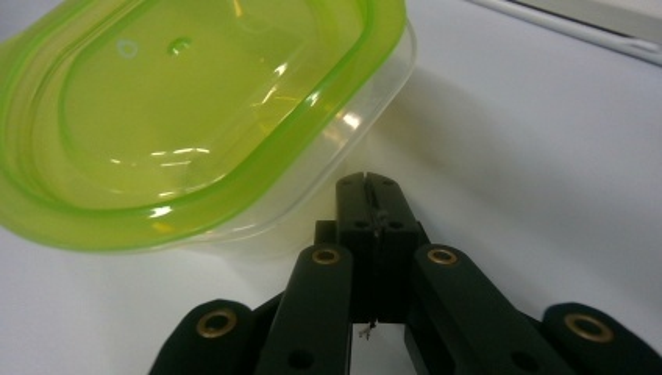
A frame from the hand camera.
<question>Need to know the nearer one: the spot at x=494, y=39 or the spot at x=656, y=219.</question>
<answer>the spot at x=656, y=219</answer>
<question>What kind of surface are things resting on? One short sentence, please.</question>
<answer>Things are resting on a plain, smooth white surface.</answer>
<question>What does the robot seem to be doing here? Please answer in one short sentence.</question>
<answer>The gripper seems to be positioned beside a plastic container, perhaps to move it or open it.</answer>
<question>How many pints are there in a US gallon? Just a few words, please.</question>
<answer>Eight pints</answer>
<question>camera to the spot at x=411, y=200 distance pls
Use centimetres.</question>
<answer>11.6 centimeters</answer>
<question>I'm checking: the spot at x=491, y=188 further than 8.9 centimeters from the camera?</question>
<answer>yes</answer>
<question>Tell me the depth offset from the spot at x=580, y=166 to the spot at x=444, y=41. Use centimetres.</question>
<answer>3.9 centimeters</answer>
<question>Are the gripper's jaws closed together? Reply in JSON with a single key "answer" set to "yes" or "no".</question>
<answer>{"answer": "yes"}</answer>
